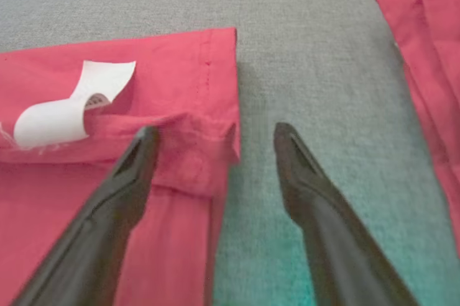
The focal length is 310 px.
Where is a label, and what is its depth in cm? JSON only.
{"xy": [74, 110], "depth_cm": 11.0}
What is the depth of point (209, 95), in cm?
12.4
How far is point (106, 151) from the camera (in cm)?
11.0
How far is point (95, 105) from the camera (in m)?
0.116
